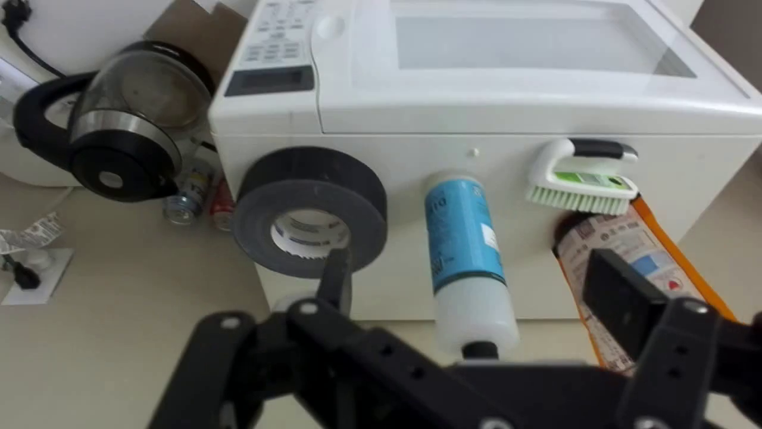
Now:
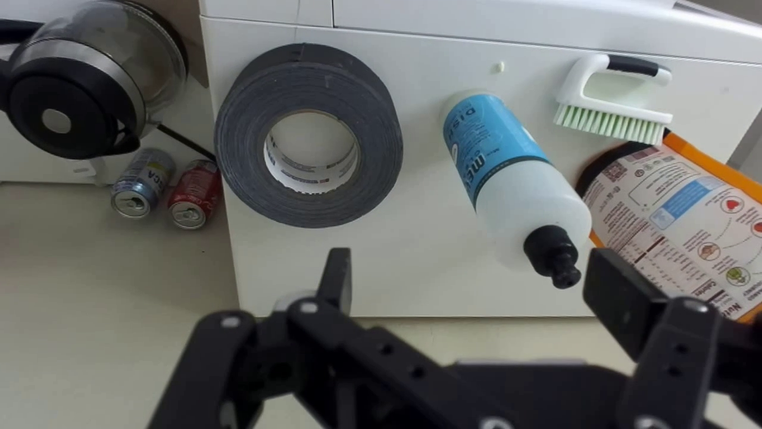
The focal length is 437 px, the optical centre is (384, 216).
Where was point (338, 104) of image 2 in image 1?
[327, 204]
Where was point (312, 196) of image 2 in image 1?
[314, 260]
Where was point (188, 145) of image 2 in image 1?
hidden
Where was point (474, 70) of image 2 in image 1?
[450, 155]
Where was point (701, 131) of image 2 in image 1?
[676, 188]
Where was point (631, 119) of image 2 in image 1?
[595, 197]
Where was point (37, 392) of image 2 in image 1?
[125, 381]
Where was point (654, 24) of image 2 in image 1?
[621, 111]
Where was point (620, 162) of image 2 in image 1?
[591, 221]
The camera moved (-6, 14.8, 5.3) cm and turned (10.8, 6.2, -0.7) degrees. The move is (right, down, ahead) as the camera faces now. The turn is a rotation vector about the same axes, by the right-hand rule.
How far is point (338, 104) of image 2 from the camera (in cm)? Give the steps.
Same point in image 1: (327, 204)
Lens distortion: small
Without the rotation = (327, 204) rotated by (-10.8, -6.2, 0.7) degrees = (276, 287)
Disparity in y = 287 − 104 = 183 px
Pixels from centre = 287 − 216 = 71 px
Depth = (focal length × move down − pixels from centre × move ahead) ÷ disparity = (437 × 14.8 − 71 × 5.3) ÷ 183 = (6467.6 − 376.3) ÷ 183 = 6091.3 ÷ 183 = 33.3 cm
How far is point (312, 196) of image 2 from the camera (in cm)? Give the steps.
Same point in image 1: (314, 260)
Lens distortion: small
Without the rotation = (314, 260) rotated by (-10.8, -6.2, 0.7) degrees = (260, 347)
Disparity in y = 347 − 196 = 151 px
Pixels from centre = 347 − 216 = 131 px
Depth = (focal length × move down − pixels from centre × move ahead) ÷ disparity = (437 × 14.8 − 131 × 5.3) ÷ 151 = (6467.6 − 694.3) ÷ 151 = 5773.3 ÷ 151 = 38.2 cm
